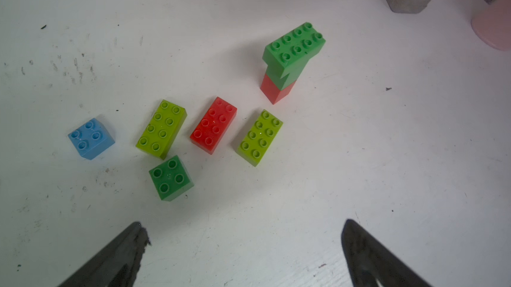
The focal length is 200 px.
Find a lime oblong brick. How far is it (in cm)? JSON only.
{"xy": [155, 141], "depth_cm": 23.7}
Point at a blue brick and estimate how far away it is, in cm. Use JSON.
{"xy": [90, 138], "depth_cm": 22.9}
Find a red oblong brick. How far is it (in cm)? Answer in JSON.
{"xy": [207, 135], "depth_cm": 24.7}
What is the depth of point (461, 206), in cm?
27.0
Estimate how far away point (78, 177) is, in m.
0.230
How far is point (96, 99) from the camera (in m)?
0.266
